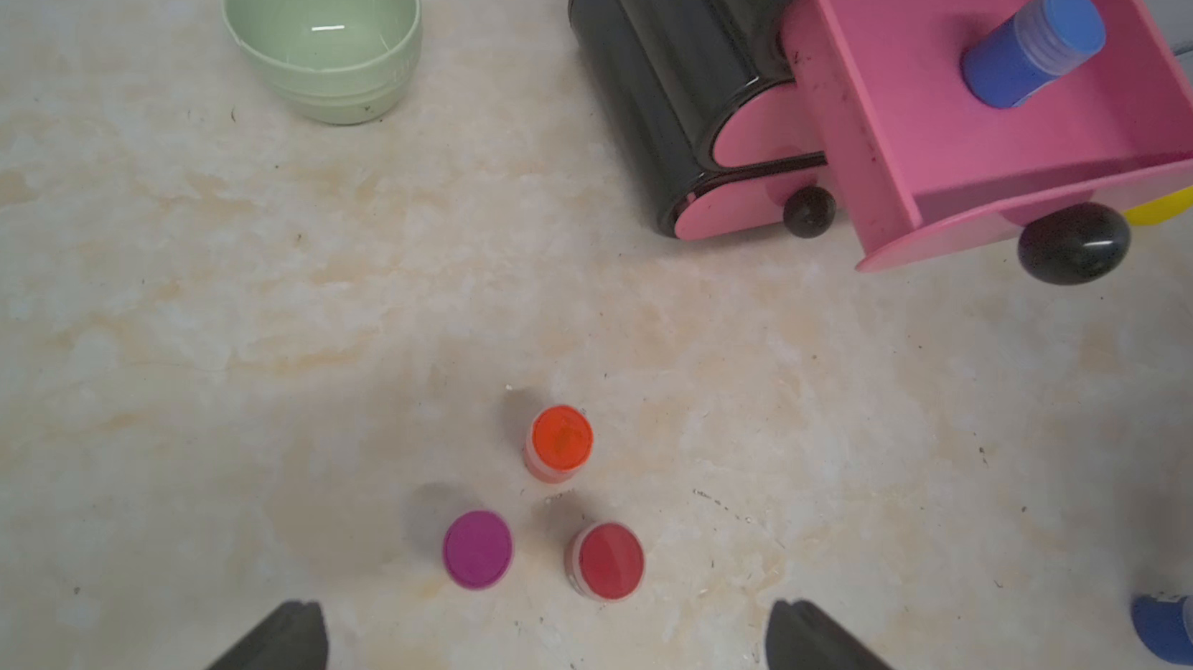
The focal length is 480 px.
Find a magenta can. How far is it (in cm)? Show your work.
Location: (476, 549)
Endpoints: (442, 550), (512, 550)
Span in the image = 512 - 442 = 70 px
Real span ~ 3.1 cm
Distance from the camera = focal length * real span / span in the image = 480 * 3.1 / 70 = 21.3 cm
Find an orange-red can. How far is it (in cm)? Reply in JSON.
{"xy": [561, 442], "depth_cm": 23.4}
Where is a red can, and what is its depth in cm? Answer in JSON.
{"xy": [604, 559], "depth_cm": 21.5}
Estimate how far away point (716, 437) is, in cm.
27.6
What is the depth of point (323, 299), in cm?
27.8
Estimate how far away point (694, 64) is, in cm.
25.6
